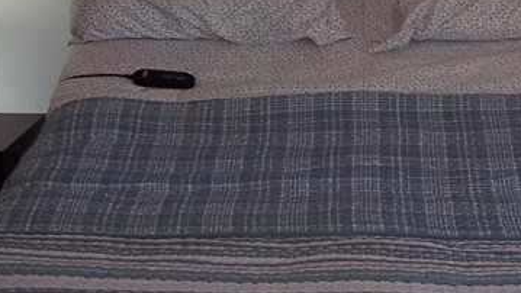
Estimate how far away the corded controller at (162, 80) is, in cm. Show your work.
Edge pixels: (128, 76), (196, 82)
Actual span ≈ 16.3 cm
Span in the image = sqrt((196 - 128)^2 + (82 - 76)^2) = 68 px
Focal length ≈ 1670 px
Depth = focal length * actual span / span in the image = 1670 * 16.3 / 68 = 400.3 cm
